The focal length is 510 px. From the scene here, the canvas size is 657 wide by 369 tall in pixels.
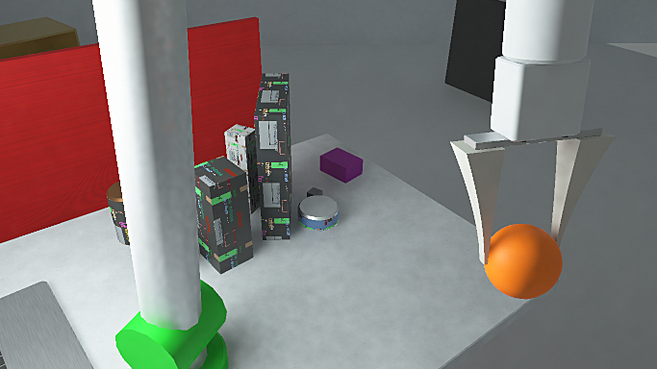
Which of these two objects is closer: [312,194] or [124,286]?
[124,286]

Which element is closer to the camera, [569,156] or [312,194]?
[569,156]

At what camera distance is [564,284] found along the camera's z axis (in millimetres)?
2035

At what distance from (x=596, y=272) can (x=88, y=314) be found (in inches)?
77.48

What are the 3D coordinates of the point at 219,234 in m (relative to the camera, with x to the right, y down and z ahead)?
(-0.186, 0.087, 0.880)

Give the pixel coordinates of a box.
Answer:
(274,155)

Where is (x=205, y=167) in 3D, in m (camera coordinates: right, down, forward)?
(-0.209, -0.029, 0.868)

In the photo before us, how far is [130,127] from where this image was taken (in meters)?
0.479

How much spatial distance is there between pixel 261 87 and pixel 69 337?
523 millimetres

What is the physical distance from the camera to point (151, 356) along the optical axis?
652 mm

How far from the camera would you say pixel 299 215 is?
1035 millimetres

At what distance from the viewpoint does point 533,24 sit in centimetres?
32.9

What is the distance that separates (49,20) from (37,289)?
6.303ft

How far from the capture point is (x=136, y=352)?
66.3 cm

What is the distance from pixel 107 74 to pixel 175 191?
5.29 inches

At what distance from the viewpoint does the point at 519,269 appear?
15.47 inches

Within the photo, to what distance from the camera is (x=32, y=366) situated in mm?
745

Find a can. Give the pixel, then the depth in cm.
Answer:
(318, 212), 102.5 cm
